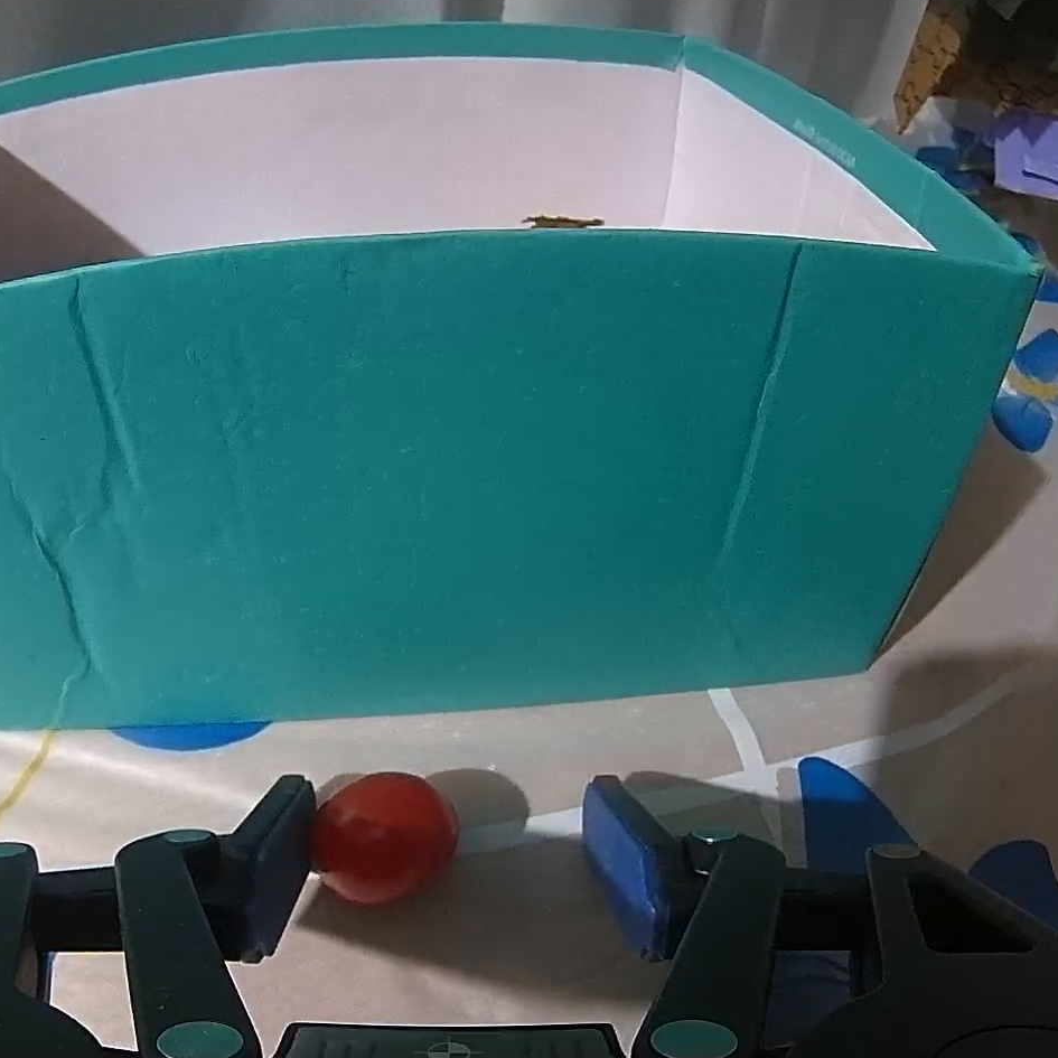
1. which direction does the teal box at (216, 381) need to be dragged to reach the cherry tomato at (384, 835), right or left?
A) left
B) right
B
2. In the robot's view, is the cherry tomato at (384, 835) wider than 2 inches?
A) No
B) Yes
A
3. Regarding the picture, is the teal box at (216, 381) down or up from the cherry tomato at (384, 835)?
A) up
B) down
A
